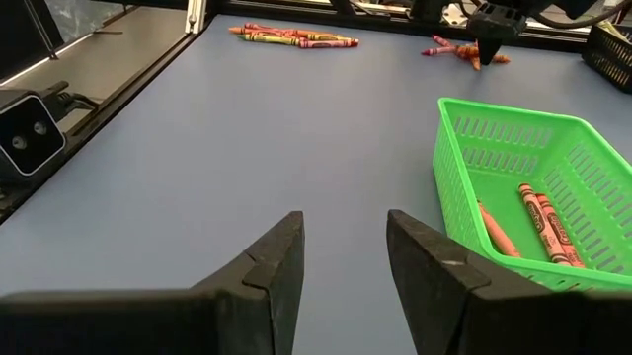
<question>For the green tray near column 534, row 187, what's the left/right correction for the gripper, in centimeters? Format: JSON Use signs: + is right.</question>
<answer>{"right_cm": 16.8}</answer>
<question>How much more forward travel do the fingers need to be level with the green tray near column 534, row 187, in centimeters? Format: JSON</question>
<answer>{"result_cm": 14.3}</answer>
